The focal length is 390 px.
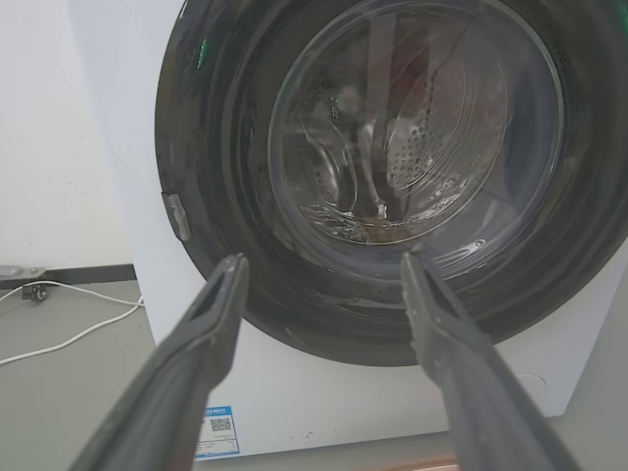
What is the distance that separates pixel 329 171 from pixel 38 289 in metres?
1.089

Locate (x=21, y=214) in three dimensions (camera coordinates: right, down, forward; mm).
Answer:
(-783, -57, 1070)

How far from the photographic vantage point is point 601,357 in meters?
0.751

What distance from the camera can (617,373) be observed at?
0.712m

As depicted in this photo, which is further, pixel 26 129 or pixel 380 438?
pixel 26 129

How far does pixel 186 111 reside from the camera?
33.3 centimetres

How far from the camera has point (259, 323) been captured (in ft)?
1.461

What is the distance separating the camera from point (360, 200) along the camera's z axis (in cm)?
46.9

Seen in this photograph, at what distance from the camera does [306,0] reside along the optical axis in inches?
12.79

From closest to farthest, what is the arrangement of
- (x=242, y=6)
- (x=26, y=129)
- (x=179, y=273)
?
1. (x=242, y=6)
2. (x=179, y=273)
3. (x=26, y=129)

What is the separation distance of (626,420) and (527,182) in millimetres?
516

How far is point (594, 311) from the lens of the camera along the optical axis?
531mm

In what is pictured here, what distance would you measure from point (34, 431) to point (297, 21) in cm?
84.7

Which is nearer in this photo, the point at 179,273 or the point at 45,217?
the point at 179,273

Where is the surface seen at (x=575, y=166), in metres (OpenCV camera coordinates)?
(0.276, -0.074, 0.397)

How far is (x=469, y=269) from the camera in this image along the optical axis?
463 millimetres

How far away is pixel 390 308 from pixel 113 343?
759mm

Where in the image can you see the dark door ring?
[627,20]
